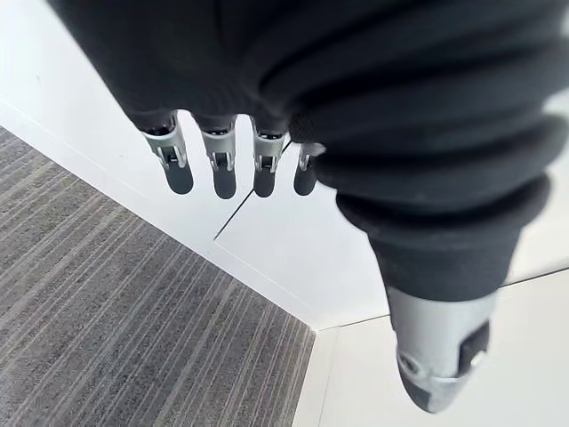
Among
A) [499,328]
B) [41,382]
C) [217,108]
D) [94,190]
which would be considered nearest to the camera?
[217,108]

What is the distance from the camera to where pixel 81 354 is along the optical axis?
0.478 meters

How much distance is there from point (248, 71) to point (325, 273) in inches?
18.47

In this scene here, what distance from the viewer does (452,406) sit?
0.362 m

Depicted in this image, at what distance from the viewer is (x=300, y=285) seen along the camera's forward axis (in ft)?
1.913

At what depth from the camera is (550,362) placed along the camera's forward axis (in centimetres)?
30.3

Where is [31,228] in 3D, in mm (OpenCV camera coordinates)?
(-493, 14, 511)

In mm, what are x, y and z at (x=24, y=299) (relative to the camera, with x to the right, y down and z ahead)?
(-465, 137, 467)

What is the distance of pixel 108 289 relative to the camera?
0.539 meters

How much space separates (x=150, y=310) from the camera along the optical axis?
0.562 m

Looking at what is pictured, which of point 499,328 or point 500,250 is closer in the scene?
point 500,250

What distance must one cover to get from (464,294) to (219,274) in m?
0.657

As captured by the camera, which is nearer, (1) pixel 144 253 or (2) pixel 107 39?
(2) pixel 107 39

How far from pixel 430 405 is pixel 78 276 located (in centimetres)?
63.2

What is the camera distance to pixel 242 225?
19.52 inches

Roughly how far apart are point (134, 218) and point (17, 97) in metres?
0.288

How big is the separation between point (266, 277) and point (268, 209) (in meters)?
0.240

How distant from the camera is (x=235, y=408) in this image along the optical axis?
0.566 meters

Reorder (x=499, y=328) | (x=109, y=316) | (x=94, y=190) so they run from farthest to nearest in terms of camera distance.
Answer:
(x=94, y=190) > (x=109, y=316) > (x=499, y=328)

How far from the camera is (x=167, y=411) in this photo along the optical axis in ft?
1.663

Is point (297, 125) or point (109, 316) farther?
point (109, 316)

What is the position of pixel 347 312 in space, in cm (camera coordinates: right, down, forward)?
(12.5, 20.4, 60.2)

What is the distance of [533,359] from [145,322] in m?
0.631
